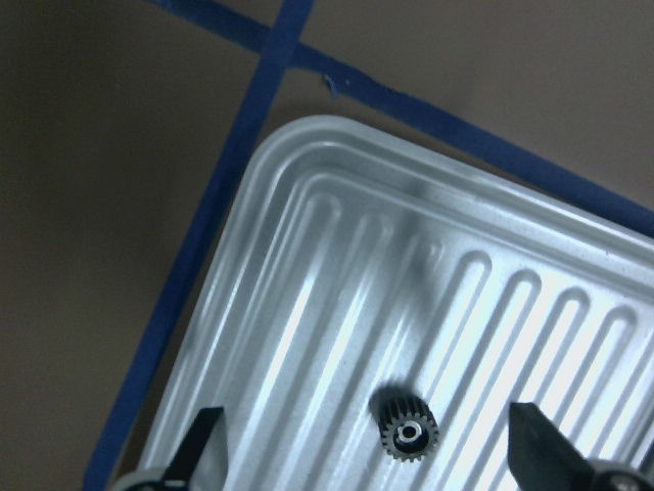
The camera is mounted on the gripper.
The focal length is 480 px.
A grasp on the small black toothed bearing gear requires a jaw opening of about 21 millimeters.
